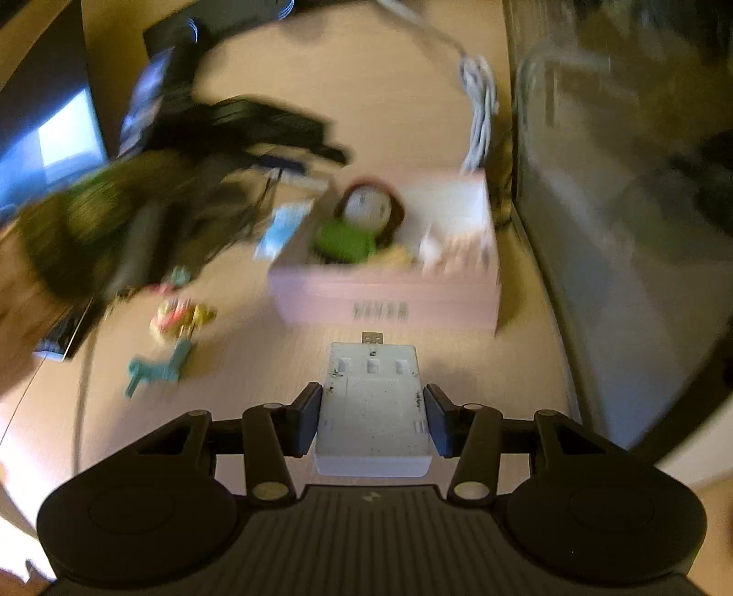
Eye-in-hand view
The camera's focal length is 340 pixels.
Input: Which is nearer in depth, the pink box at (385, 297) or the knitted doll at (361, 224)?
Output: the pink box
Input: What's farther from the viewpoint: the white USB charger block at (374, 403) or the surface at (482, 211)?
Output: the surface at (482, 211)
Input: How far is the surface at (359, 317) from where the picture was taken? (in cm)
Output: ~31.4 centimetres
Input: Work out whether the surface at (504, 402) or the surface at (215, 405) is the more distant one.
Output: the surface at (215, 405)
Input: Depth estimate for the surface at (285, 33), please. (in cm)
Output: ~34.2 centimetres
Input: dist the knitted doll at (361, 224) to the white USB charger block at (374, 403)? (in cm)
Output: ~28.8 centimetres
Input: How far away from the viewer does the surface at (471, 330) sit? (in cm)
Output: ~30.1 centimetres
